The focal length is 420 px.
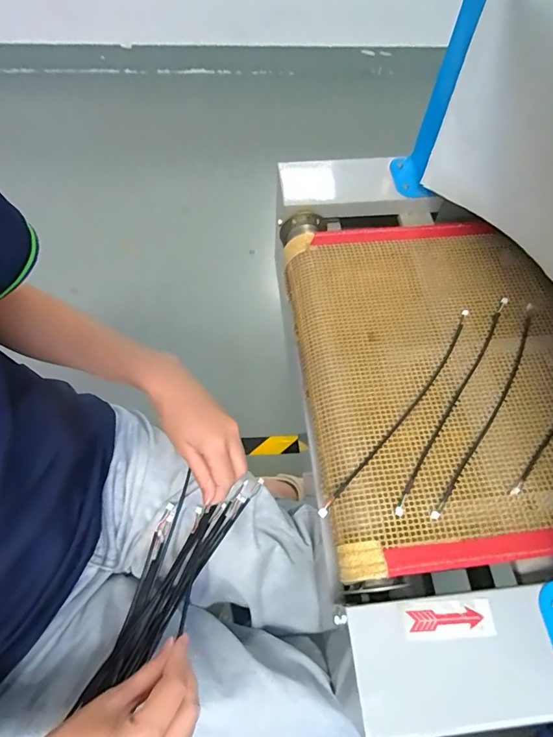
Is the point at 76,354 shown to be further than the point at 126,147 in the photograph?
No

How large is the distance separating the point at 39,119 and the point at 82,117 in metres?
0.204

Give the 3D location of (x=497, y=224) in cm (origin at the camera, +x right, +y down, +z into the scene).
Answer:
(25.2, -16.5, 47.5)

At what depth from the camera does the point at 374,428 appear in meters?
0.409

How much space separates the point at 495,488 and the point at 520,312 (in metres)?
0.215

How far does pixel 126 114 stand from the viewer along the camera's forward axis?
2.045 metres

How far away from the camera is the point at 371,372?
0.442 meters

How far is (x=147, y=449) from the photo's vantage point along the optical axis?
46.3 centimetres

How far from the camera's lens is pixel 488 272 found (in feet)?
1.653

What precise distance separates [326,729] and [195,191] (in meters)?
2.394

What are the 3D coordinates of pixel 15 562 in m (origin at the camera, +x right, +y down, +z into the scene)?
(-0.205, 0.153, 0.328)

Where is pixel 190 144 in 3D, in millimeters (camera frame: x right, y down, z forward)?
(-446, -1159, 2158)

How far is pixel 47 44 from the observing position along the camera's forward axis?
1.885 metres

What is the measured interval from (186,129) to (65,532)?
221.5 centimetres

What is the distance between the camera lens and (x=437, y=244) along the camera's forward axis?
20.96 inches

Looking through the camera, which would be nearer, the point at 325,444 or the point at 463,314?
the point at 325,444

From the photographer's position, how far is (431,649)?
312 millimetres

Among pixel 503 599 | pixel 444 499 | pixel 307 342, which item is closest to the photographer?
pixel 503 599

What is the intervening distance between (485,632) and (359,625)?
96 mm

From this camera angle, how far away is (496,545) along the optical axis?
0.357m

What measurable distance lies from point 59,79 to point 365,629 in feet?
8.184

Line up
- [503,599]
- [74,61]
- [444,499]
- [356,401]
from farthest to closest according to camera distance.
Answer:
[74,61] > [356,401] > [444,499] > [503,599]

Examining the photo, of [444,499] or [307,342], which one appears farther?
[307,342]
